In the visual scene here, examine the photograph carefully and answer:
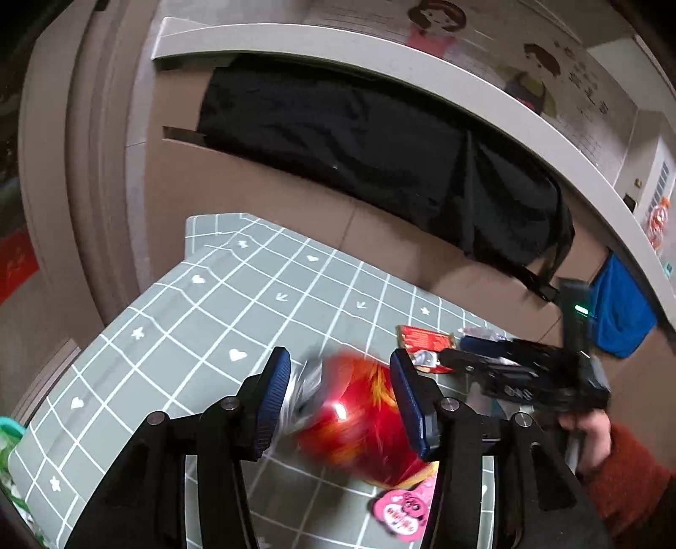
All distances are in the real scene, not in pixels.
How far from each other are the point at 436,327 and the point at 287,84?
0.424 m

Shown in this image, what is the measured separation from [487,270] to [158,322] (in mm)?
459

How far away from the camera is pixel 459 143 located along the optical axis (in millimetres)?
278

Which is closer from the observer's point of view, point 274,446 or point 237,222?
point 274,446

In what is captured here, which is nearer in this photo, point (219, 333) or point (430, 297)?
point (219, 333)

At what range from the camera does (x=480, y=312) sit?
414mm

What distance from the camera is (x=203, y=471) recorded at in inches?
1.77

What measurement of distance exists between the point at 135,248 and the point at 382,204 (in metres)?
0.614

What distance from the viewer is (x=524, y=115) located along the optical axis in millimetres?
216

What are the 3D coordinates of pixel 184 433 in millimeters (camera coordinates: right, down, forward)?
(-49, 47, 62)

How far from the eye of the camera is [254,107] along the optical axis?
319mm

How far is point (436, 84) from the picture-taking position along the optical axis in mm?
235

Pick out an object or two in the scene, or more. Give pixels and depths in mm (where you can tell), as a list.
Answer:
- black cloth (380, 144): 308 mm
- pink sticker-like wrapper (402, 511)
- blue cloth (621, 313)
- dented red drink can (359, 427)
- green-rimmed container (9, 439)

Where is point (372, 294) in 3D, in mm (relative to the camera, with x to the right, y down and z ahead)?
(48, 13, 367)

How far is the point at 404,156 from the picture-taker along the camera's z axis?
1.006ft

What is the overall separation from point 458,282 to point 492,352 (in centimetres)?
17.9

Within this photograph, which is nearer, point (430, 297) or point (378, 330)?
point (378, 330)

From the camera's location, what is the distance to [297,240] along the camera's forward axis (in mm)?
407
